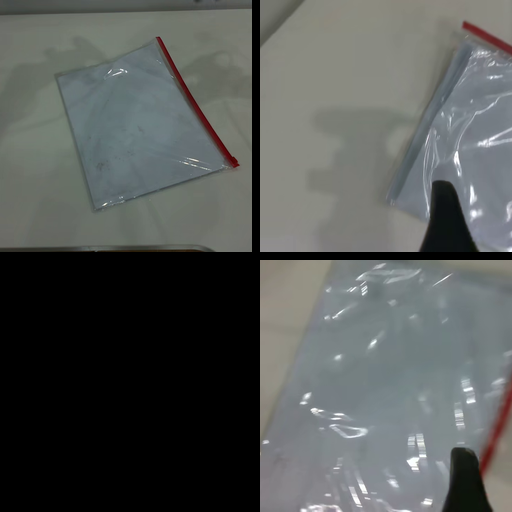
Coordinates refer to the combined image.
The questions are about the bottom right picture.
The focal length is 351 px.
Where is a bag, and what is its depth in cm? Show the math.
Pixel: (405, 384)
Edge pixels: (295, 357), (488, 435)
Size in the image = sqrt((488 - 295)^2 + (435 - 357)^2) = 208 px
Physical size: about 21.9 cm
Depth = focal length * physical size / size in the image = 351 * 21.9 / 208 = 37.0 cm
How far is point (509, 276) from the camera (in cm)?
32.2
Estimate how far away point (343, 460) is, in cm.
36.4
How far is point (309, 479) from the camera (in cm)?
37.5
